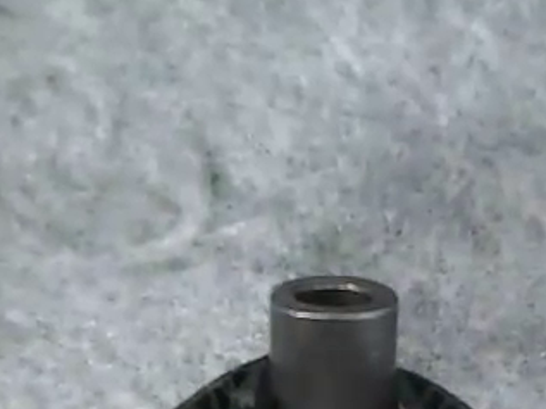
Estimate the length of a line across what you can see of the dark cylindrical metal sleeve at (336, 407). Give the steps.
Physical span ~ 1.8 cm
Endpoints: (276, 407), (395, 407)
Apparent span = 395 - 276 = 119 px
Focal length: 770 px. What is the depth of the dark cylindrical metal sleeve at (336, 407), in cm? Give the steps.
Distance from the camera = focal length * physical span / apparent span = 770 * 1.8 / 119 = 11.6 cm
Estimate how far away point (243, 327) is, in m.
0.136
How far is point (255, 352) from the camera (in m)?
0.137
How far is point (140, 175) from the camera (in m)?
0.129
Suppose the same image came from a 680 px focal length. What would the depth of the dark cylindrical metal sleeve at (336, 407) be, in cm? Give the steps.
Distance from the camera = focal length * physical span / apparent span = 680 * 1.8 / 119 = 10.3 cm
